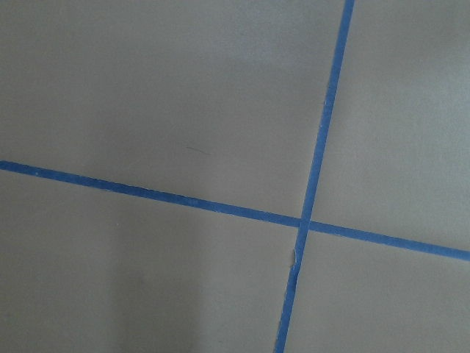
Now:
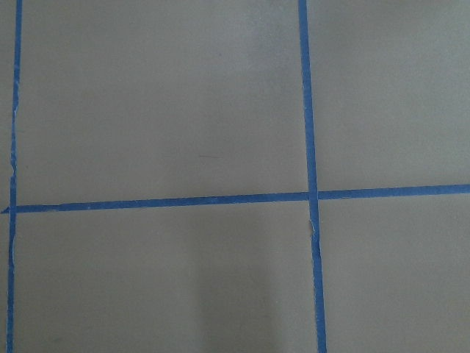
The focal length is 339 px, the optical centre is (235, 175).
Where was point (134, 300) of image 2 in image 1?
[71, 295]
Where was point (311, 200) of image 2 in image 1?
[300, 228]
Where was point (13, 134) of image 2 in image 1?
out of view
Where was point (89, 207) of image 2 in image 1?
[36, 173]
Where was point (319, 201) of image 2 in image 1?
[309, 231]
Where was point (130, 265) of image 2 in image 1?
[75, 254]
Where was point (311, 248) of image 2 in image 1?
[287, 280]
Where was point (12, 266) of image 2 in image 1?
out of view
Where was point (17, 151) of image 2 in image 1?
out of view
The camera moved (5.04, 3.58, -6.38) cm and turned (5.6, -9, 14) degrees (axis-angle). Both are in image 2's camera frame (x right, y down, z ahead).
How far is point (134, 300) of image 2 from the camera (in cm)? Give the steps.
In image 1: (71, 295)
Lens distortion: small
With the camera's turn undone = (71, 295) rotated by (-5.6, 9, -14) degrees = (163, 356)
Parallax in y = 356 - 300 = 56 px
Pixels from centre = 356 - 175 = 181 px
Depth = (focal length · move down - pixels from centre · move ahead) / parallax = (339 · 3.58 - 181 · (-6.38)) / 56 = (1213.62 - (-1154.78)) / 56 = 2368.4 / 56 = 42.3 cm
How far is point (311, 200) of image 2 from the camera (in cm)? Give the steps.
In image 1: (300, 228)
Lens distortion: small
With the camera's turn undone = (300, 228) rotated by (-5.6, 9, -14) degrees = (375, 240)
Parallax in x = 375 - 311 = 64 px
Pixels from centre = 375 - 235 = 140 px
Depth = (focal length · move right - pixels from centre · move ahead) / parallax = (339 · 5.04 - 140 · (-6.38)) / 64 = (1708.56 - (-893.2)) / 64 = 2601.76 / 64 = 40.7 cm
